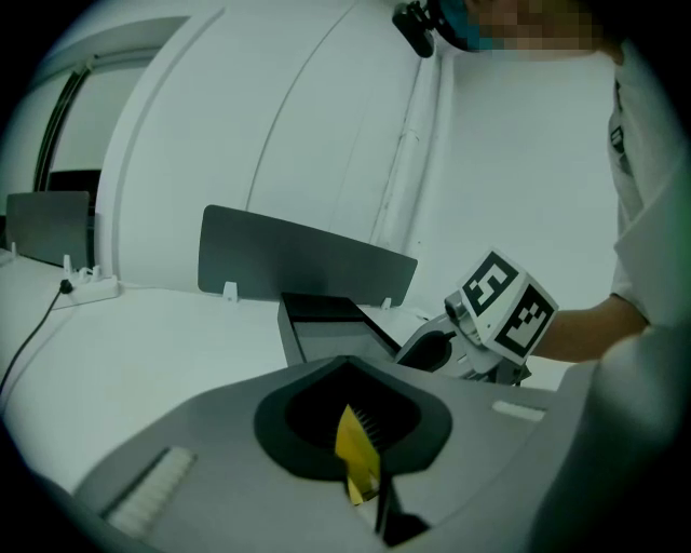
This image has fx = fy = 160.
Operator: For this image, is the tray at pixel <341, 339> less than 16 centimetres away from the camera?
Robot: No.
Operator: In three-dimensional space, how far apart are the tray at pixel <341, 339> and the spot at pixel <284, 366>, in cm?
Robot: They're about 12.0 centimetres apart.
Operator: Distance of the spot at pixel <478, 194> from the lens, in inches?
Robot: Maybe 27.1 inches.
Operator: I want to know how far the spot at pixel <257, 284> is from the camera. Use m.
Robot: Looks like 0.442 metres.
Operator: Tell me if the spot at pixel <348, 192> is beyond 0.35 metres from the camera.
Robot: Yes.
